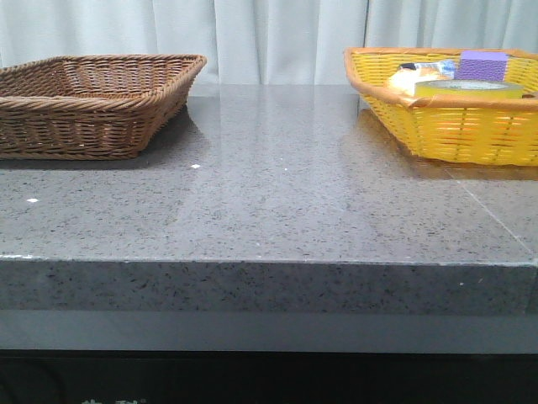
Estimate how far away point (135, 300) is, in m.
0.264
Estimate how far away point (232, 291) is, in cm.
26.0
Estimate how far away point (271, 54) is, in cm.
81.2
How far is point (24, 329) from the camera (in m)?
0.298
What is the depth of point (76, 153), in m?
0.402
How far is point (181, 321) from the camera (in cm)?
29.4
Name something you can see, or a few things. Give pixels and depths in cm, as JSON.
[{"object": "brown wicker basket", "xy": [61, 107], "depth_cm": 35.1}, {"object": "white orange plush toy", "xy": [403, 81], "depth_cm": 58.2}, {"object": "white curtain", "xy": [240, 42], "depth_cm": 79.9}, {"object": "purple sponge block", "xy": [470, 66], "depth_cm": 59.1}, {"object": "yellow wicker basket", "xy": [494, 130], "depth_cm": 34.5}]
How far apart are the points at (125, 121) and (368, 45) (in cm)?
58.8
